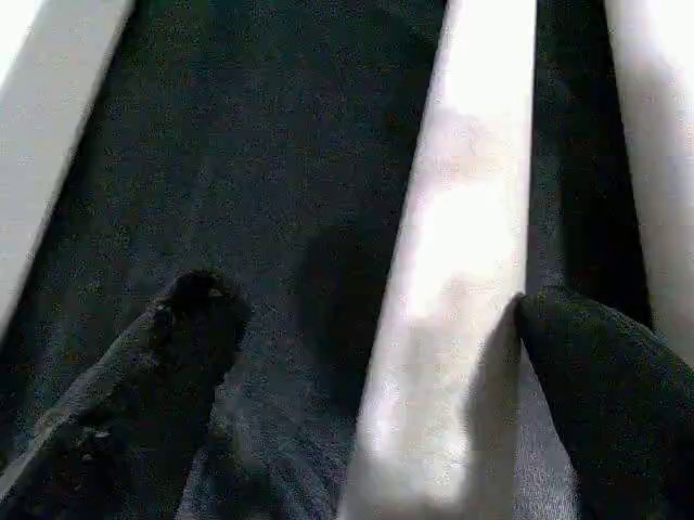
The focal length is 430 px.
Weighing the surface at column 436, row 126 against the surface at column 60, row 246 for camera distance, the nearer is the surface at column 436, row 126.
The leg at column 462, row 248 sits 4 inches from the camera.
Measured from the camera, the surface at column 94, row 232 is 6 inches away.
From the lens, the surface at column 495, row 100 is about 4 inches away.
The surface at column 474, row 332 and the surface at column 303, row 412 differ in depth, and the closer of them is the surface at column 474, row 332.
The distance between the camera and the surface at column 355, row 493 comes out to 3 inches.
